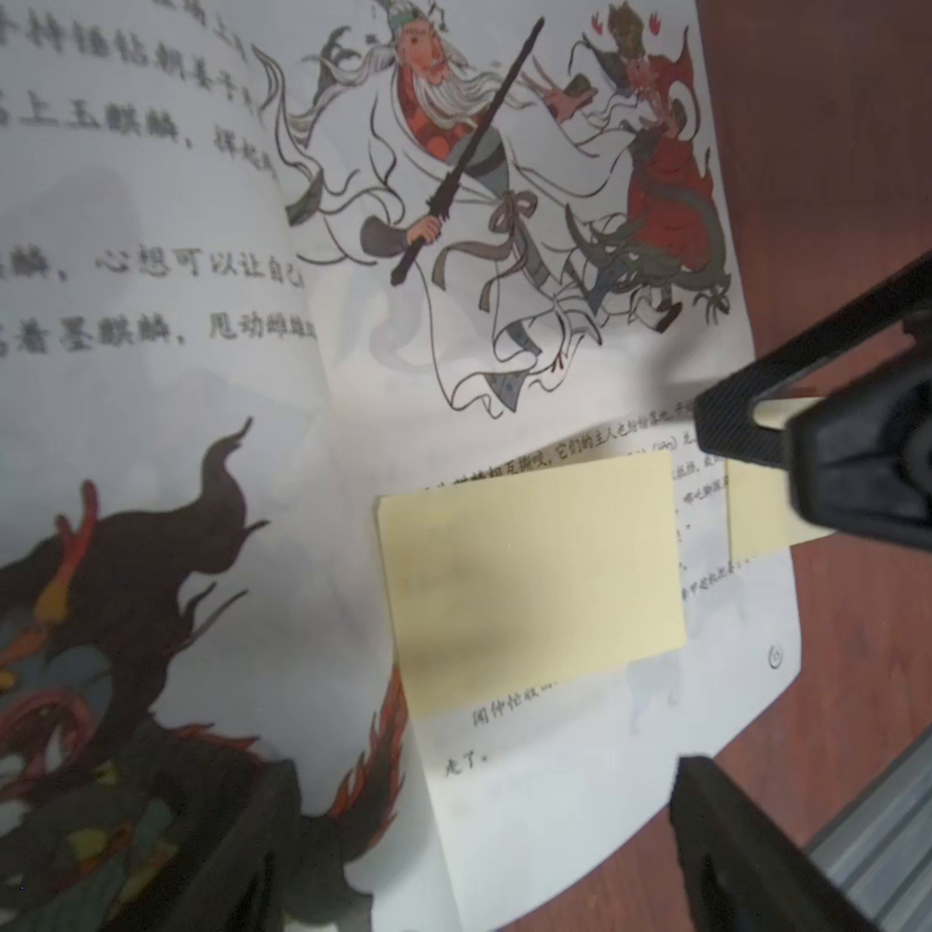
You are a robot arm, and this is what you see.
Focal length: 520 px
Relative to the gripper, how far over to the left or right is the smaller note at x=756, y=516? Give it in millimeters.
right 96
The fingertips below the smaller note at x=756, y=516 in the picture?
Yes.
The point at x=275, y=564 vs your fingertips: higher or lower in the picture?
Higher.
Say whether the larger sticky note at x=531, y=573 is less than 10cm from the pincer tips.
Yes.
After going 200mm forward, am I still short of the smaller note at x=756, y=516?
No.
